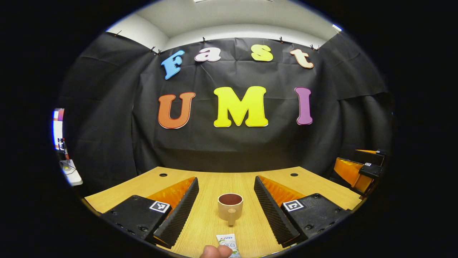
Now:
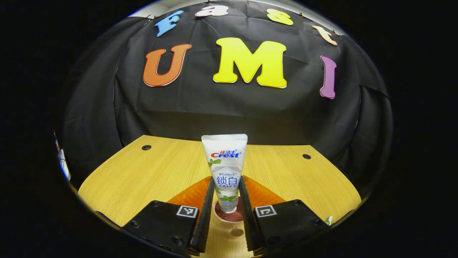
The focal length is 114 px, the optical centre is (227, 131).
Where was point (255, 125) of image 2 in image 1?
[248, 157]
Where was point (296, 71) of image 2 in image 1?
[275, 108]
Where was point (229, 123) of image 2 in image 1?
[228, 157]
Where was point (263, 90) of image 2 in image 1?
[250, 129]
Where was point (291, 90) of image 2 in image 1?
[272, 126]
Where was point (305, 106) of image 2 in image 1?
[287, 136]
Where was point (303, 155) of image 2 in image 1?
[291, 174]
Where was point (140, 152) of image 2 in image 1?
[157, 178]
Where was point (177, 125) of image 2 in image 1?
[188, 159]
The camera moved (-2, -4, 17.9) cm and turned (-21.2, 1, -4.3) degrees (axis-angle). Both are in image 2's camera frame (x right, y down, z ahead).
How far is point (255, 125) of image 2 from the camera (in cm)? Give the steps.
Match in image 1: (248, 157)
Lens distortion: small
Corrected for the turn = (248, 157) rotated by (21.2, -1, 4.3) degrees = (245, 116)
Parallax in x = 245 - 255 = -10 px
Pixels from centre = 245 - 227 = 18 px
Depth = (focal length * move right - pixels from centre * move ahead) / parallax = (114 * (-2) - 18 * 17.9) / (-10) = (-228 - 322.2) / (-10) = -550.2 / (-10) = 55.0 cm
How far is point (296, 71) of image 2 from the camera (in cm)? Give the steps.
Match in image 1: (275, 108)
Lens distortion: too large to triangulate
Depth by eye: about 42.9 cm
